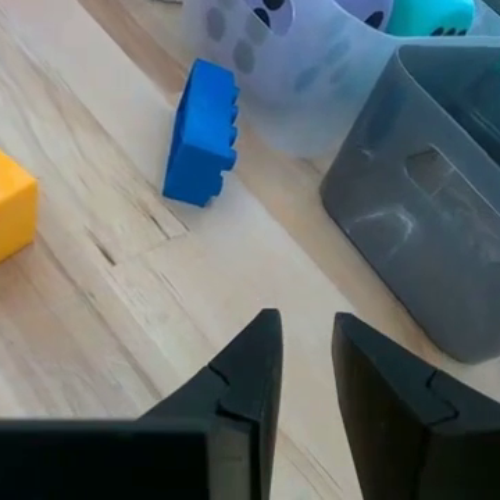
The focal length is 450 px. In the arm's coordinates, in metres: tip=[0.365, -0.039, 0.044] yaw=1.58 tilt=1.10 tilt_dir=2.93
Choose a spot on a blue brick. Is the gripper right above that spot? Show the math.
Blue brick: at (202, 157)
Where the gripper would land: (227, 416)
Offset right in the picture ≈ -0.026 m
Offset up in the picture ≈ 0.091 m
Picture right, in the arm's axes = (cos(yaw), sin(yaw)) = (cos(1.58), sin(1.58)) = (-0.009, 1.000)
Picture up, in the arm's axes = (-sin(yaw), cos(yaw)) = (-1.000, -0.009)
Move = offset right × picture right + offset up × picture up = -0.026 × (-0.009, 1.000) + 0.091 × (-1.000, -0.009) = (-0.091, -0.027) m
Goal = tip + move = (0.365, -0.039) + (-0.091, -0.027) = (0.274, -0.066) m
Distance to move = √((-0.091)² + (-0.027)²) = 0.095 m
Lined up (within 0.02 m)? 0.095 ≥ 0.02, so no
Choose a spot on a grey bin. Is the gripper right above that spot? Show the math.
Grey bin: at (492, 277)
Where the gripper would land: (227, 416)
Offset right in the picture ≈ 0.091 m
Offset up in the picture ≈ 0.052 m
Picture right, in the arm's axes = (cos(yaw), sin(yaw)) = (cos(1.58), sin(1.58)) = (-0.009, 1.000)
Picture up, in the arm's axes = (-sin(yaw), cos(yaw)) = (-1.000, -0.009)
Move = offset right × picture right + offset up × picture up = 0.091 × (-0.009, 1.000) + 0.052 × (-1.000, -0.009) = (-0.053, 0.091) m
Goal = tip + move = (0.365, -0.039) + (-0.053, 0.091) = (0.312, 0.052) m
Distance to move = √((-0.053)² + 0.091²) = 0.105 m
Lined up (within 0.02 m)? 0.105 ≥ 0.02, so no
